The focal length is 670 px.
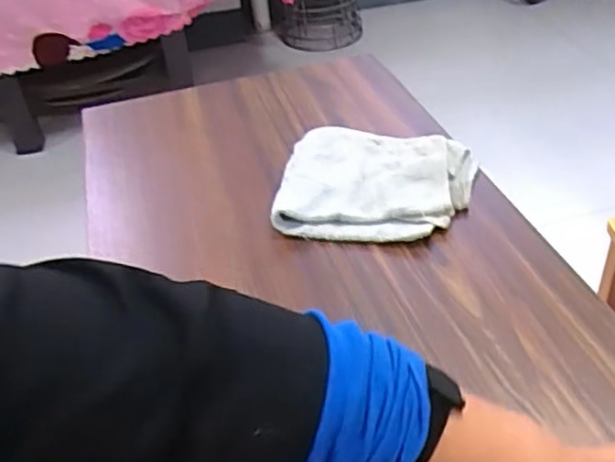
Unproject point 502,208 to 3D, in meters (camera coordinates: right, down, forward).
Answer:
(0.197, -0.022, 0.663)

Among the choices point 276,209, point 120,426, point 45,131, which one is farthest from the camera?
point 45,131

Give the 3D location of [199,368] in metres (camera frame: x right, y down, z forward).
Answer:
(-0.049, 0.063, 0.319)

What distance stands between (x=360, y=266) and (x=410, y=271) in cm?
4.7

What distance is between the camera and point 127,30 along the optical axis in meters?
2.130

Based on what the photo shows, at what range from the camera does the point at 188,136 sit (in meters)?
0.838

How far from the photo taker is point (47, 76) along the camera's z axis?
2.260 meters

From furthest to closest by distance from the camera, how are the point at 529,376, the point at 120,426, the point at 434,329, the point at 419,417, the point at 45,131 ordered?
the point at 45,131 → the point at 434,329 → the point at 529,376 → the point at 419,417 → the point at 120,426

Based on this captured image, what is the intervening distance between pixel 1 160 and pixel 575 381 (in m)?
2.314

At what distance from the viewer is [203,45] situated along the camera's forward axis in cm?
267.3

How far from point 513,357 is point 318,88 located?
1.681ft

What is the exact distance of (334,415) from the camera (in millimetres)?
341

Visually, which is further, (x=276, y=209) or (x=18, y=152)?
(x=18, y=152)

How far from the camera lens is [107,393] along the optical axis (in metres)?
0.288

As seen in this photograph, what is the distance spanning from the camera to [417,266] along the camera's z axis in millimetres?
604

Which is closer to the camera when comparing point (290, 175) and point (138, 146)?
point (290, 175)

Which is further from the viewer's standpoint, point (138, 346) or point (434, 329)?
point (434, 329)

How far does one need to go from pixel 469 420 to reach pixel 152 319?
16.9 centimetres

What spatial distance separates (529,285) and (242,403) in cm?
32.5

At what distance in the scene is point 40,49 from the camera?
215.8 centimetres

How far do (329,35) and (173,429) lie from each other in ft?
8.635

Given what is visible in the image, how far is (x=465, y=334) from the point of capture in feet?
1.756

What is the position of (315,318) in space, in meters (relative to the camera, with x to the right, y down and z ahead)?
(0.005, 0.048, 0.378)
